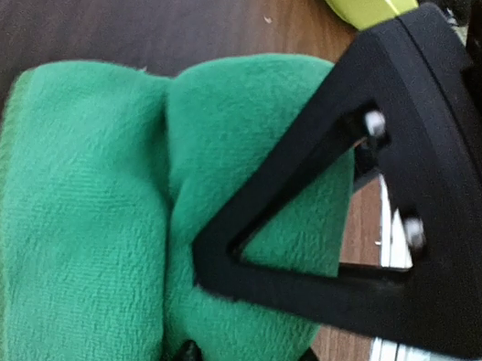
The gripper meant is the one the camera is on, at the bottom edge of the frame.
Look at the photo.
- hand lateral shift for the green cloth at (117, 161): left: 3.7 centimetres
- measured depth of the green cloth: 8.5 centimetres
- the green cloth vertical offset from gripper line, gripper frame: up: 6.1 centimetres
